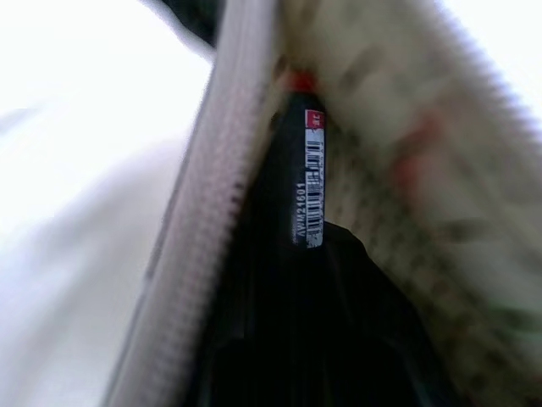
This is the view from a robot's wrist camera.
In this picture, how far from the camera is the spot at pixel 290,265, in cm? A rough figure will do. 6cm
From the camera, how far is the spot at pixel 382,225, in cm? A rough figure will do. 8cm
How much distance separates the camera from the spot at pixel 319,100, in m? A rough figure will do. 0.07m
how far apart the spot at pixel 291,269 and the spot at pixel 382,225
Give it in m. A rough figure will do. 0.03m
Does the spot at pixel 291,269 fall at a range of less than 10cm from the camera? Yes
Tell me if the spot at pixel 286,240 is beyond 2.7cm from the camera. Yes
